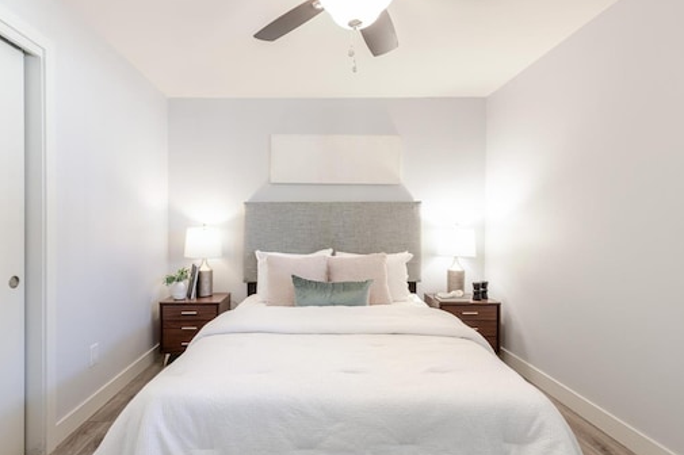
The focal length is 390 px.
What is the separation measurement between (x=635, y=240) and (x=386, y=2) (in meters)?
1.83

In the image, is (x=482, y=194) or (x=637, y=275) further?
(x=482, y=194)

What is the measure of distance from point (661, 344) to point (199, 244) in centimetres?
323

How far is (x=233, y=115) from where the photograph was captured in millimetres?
3730

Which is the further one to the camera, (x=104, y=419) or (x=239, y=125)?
(x=239, y=125)

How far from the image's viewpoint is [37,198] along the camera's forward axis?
76.9 inches

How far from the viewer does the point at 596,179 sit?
249 centimetres

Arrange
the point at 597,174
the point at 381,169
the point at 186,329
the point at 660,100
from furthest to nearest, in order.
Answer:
the point at 381,169
the point at 186,329
the point at 597,174
the point at 660,100

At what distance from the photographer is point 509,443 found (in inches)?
52.1

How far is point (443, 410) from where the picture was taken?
133cm

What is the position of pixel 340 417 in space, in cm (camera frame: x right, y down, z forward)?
(-1, 67, 131)

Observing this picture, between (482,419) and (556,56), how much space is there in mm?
2647

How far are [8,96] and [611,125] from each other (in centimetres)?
326

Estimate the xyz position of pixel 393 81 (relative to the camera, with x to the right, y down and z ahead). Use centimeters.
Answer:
(43, -124, 340)

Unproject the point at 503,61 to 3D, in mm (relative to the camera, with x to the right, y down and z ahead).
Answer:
(1222, -1261, 3094)

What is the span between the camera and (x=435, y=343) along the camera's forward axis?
1.90 m

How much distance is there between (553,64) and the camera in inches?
115

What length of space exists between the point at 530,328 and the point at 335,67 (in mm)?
2599

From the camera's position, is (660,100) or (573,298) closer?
(660,100)

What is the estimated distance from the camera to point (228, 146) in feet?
12.2

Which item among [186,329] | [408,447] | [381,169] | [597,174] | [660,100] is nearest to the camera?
[408,447]

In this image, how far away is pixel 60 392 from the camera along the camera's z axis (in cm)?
203

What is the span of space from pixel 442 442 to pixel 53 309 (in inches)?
80.7
